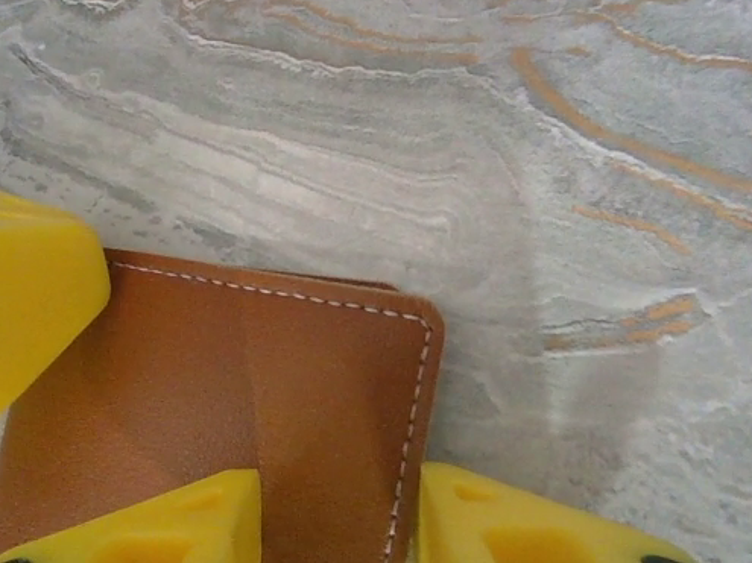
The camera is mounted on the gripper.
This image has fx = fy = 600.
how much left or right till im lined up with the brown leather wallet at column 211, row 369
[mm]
left: 22 millimeters
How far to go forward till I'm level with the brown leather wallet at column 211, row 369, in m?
around 0.018 meters
